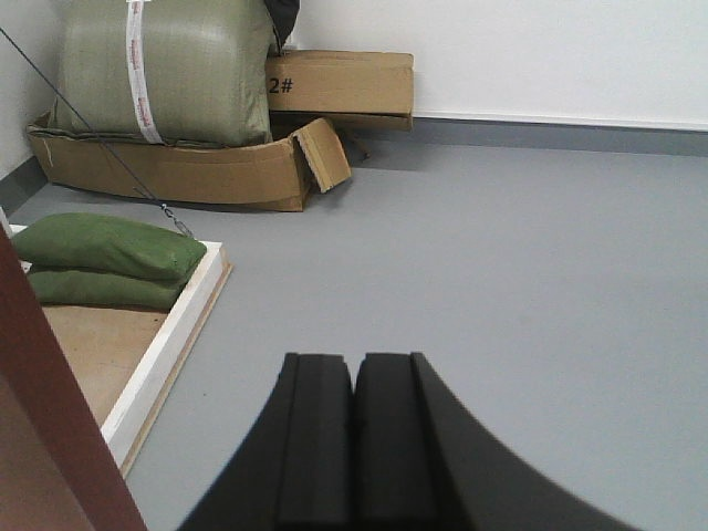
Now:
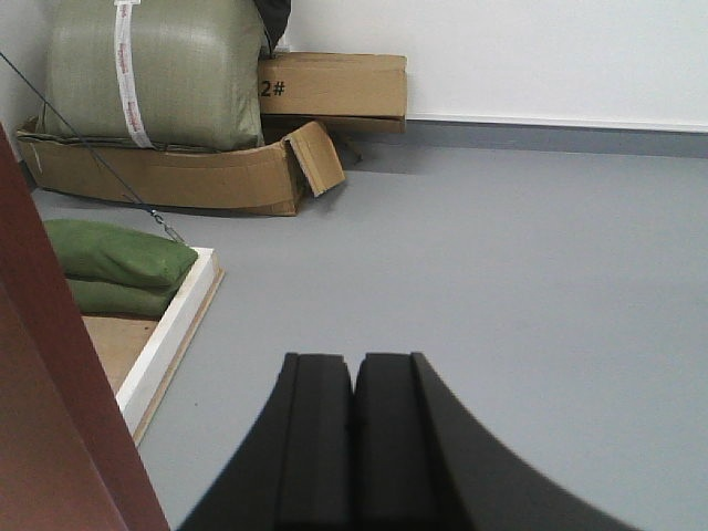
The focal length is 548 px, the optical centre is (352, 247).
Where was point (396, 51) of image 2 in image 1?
[403, 49]
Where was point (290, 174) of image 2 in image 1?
[297, 170]
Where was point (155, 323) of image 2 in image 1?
[164, 315]
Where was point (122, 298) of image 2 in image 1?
[132, 290]
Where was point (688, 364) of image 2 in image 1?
[691, 360]
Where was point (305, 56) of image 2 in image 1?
[314, 54]
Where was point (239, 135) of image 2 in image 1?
[248, 131]
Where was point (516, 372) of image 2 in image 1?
[519, 366]
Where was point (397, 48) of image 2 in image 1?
[404, 46]
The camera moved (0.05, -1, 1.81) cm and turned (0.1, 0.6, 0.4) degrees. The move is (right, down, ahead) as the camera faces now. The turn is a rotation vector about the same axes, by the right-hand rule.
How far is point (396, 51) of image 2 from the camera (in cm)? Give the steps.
Match in image 1: (403, 49)
Lens distortion: small
Without the rotation = (403, 49) rotated by (-0.1, -0.6, -0.4) degrees = (396, 50)
Disparity in y = 50 - 51 = -1 px, too small to triangulate
Depth by eye ≈ 200.2 cm
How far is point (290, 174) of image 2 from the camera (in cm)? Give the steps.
Match in image 1: (297, 170)
Lens distortion: small
Without the rotation = (297, 170) rotated by (-0.1, -0.6, -0.4) degrees = (291, 171)
Disparity in y = 171 - 174 = -3 px, too small to triangulate
Depth by eye ≈ 173.7 cm
